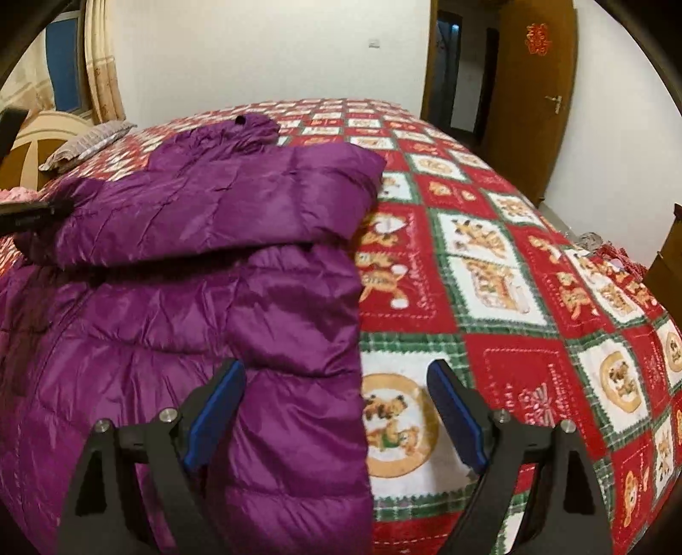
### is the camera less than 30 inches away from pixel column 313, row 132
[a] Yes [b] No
[a]

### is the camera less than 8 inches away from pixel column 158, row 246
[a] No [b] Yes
[b]

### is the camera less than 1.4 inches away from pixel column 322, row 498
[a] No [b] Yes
[a]

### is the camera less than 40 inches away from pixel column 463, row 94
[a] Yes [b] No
[b]

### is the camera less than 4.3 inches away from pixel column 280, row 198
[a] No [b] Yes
[a]

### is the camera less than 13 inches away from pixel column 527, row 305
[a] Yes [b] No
[a]

